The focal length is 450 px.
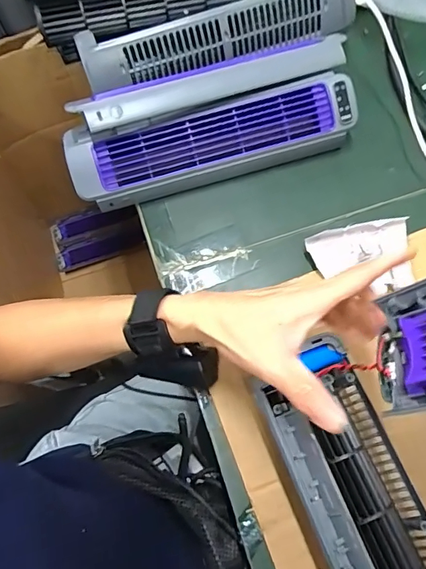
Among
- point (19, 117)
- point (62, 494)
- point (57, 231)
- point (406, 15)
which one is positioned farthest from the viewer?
point (57, 231)

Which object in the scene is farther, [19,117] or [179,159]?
[19,117]

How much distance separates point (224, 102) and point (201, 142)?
44 millimetres

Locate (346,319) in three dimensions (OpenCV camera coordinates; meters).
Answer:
(0.112, 0.030, 0.378)

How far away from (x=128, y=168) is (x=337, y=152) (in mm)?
225

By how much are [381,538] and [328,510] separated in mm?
43

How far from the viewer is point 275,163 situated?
0.477m

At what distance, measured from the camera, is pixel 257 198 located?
1.574 feet

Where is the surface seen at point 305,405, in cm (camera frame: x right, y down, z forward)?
(5.9, 7.7, 28.5)

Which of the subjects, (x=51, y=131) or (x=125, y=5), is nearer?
(x=125, y=5)

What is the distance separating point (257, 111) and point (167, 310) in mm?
244

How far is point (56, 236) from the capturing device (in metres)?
1.159

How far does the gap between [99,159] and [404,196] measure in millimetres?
315

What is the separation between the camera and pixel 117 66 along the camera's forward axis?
47.4cm

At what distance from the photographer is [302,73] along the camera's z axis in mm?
453

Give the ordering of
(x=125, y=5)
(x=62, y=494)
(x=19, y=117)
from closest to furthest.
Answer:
(x=62, y=494), (x=125, y=5), (x=19, y=117)

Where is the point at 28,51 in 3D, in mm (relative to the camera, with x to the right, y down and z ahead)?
(-322, -406, 782)

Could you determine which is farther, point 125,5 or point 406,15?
point 406,15

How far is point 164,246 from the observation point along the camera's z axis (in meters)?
0.458

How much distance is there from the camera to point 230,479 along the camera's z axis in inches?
15.36

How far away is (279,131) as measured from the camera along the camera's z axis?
0.461 metres

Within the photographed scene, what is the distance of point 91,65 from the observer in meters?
0.469

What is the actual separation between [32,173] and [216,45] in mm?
682
